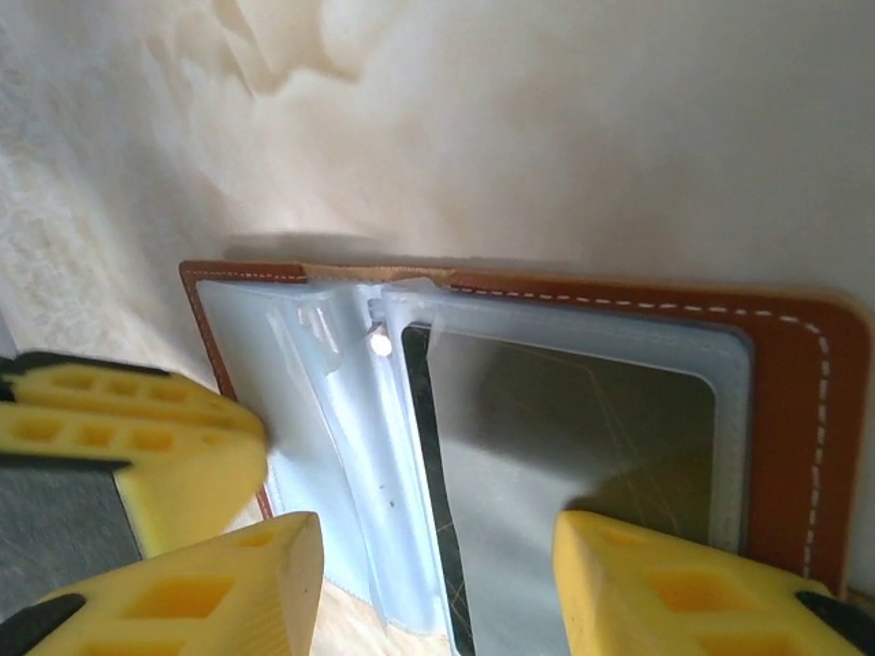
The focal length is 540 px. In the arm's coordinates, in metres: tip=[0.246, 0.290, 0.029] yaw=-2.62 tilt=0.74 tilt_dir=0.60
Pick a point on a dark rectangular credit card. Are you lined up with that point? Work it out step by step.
Dark rectangular credit card: at (574, 438)
Going straight down, the gripper lands at: (490, 492)
Error right in the image: about 0.015 m
Error up in the image: about 0.019 m
Image right, in the arm's axes = (cos(yaw), sin(yaw)) = (cos(-2.62), sin(-2.62)) = (-0.867, -0.498)
Image up, in the arm's axes = (-sin(yaw), cos(yaw)) = (0.498, -0.867)
Move = error right * image right + error up * image up = 0.015 * (-0.867, -0.498) + 0.019 * (0.498, -0.867) = (-0.004, -0.024) m
New position = tip + move = (0.246, 0.290) + (-0.004, -0.024) = (0.242, 0.266) m
Length of the move = sqrt((-0.004)^2 + (-0.024)^2) = 0.024 m
Lined up (within 0.02 m)? 0.024 >= 0.02, so no
